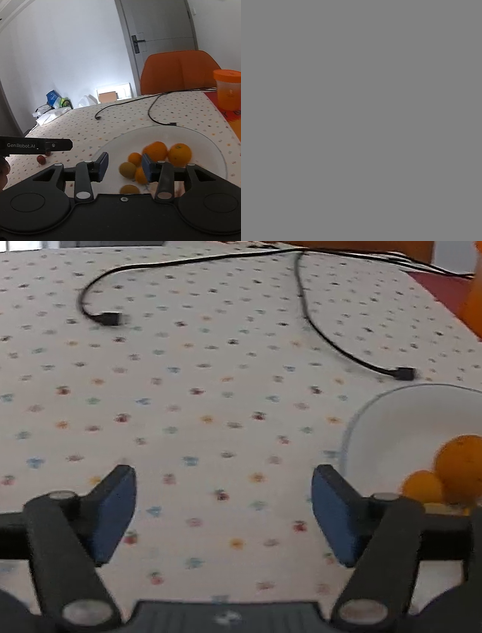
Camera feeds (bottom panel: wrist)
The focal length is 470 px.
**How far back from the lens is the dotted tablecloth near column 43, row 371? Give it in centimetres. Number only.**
29.8

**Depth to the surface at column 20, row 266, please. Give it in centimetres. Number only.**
39.7

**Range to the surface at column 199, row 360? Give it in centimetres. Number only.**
33.8

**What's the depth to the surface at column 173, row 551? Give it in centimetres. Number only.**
22.4

